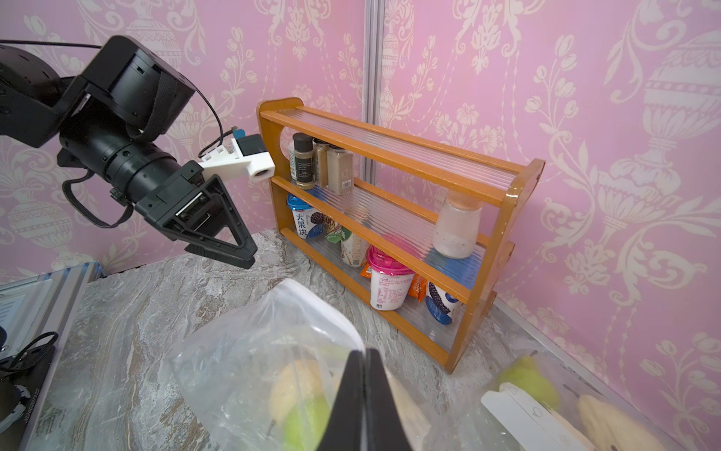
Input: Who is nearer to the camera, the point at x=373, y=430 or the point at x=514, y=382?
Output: point at x=373, y=430
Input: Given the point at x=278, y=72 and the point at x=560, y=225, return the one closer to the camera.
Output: point at x=560, y=225
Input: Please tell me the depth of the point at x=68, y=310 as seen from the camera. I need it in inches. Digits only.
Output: 18.6
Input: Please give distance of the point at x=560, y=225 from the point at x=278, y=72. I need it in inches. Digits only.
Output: 25.3
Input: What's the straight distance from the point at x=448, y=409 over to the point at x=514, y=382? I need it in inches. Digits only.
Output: 3.9
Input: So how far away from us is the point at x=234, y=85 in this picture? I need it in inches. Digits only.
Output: 22.1
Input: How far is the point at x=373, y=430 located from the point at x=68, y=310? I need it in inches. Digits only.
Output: 27.4
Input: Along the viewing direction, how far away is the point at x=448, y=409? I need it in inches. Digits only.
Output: 14.2
